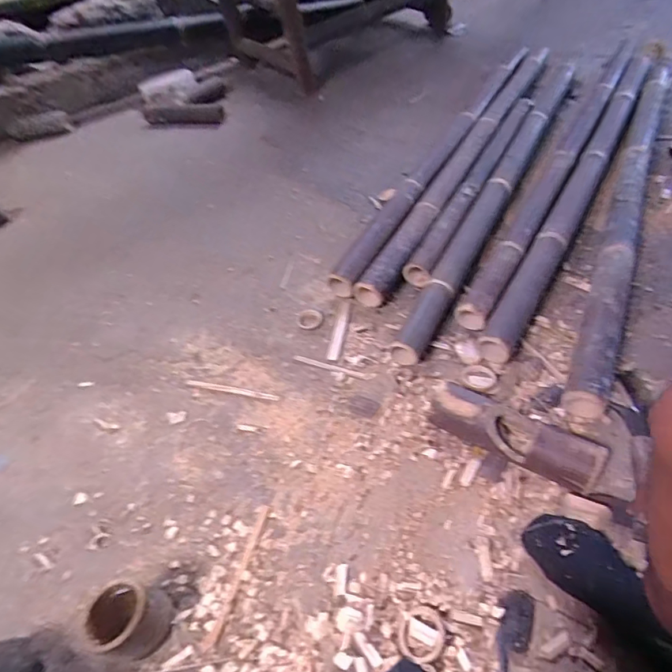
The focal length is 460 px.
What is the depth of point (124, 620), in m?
0.570
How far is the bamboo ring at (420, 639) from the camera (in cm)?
60.6
